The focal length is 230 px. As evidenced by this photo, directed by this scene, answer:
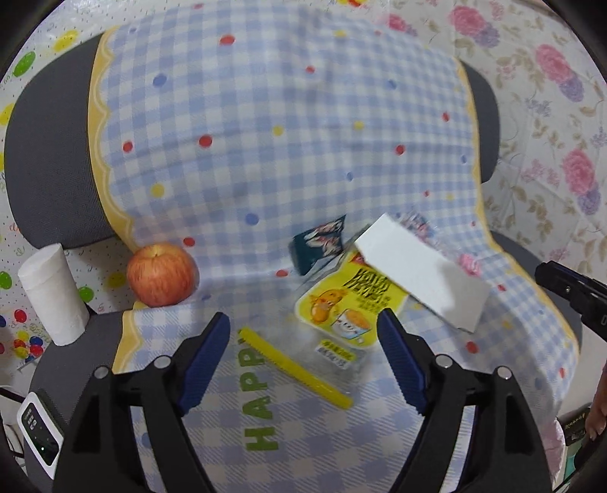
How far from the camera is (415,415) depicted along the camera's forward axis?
0.13 meters

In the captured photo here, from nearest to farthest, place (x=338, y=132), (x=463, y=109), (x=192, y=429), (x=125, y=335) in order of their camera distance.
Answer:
(x=192, y=429) → (x=125, y=335) → (x=338, y=132) → (x=463, y=109)

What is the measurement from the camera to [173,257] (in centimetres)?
22.2

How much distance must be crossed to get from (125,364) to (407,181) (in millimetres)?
417

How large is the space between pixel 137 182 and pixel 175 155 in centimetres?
4.9

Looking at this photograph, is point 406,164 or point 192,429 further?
point 406,164

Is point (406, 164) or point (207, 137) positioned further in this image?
point (406, 164)

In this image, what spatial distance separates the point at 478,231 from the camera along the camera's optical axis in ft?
1.12

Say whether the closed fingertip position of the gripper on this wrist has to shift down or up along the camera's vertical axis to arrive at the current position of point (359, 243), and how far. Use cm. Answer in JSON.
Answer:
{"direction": "up", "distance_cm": 4.9}

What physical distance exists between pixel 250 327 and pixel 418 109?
35.8 cm

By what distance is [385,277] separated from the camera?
0.776ft

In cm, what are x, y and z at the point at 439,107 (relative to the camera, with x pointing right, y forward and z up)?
(21.8, 26.9, 23.7)

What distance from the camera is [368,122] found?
248 millimetres

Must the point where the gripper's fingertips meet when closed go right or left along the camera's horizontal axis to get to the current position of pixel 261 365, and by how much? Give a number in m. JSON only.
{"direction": "left", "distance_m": 0.033}

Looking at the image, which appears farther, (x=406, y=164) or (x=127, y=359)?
(x=406, y=164)

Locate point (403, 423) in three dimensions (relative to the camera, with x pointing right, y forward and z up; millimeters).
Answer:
(71, 124, -119)

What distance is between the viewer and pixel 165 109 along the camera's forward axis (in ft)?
0.53

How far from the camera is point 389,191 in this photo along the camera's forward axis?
0.31 metres

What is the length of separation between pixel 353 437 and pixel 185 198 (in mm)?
256

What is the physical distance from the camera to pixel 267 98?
187 millimetres

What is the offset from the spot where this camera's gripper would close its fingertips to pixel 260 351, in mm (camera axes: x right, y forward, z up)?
(-34, 47, -42)

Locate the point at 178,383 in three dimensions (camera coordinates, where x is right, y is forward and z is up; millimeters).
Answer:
(-42, 63, -43)

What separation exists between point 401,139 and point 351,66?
121 mm

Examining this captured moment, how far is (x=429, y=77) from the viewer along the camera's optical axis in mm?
247

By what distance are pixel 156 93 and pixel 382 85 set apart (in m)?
0.27

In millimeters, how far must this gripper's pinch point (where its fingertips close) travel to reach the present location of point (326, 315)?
76

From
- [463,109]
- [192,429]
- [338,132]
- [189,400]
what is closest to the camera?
[189,400]
